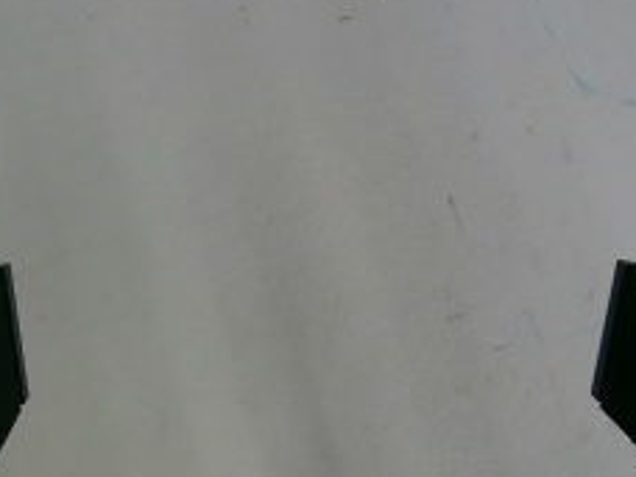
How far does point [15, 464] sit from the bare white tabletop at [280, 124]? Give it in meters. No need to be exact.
Roughly 0.17 m in a straight line.

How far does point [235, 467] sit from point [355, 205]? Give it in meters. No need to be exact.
Roughly 0.11 m in a straight line.

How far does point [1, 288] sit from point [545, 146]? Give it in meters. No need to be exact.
Roughly 0.22 m in a straight line.

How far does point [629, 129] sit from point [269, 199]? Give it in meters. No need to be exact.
Roughly 0.14 m in a straight line.

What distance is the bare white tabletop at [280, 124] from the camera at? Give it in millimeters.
The camera is 242 mm from the bare white tabletop at [280, 124].

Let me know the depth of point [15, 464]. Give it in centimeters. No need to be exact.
About 22 cm from the camera.

